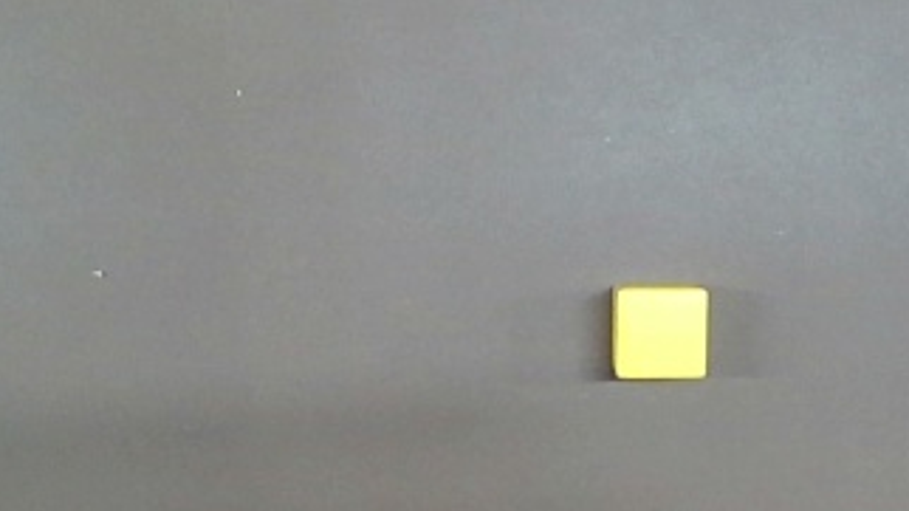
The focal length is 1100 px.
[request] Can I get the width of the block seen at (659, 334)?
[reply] About 5.4 centimetres.
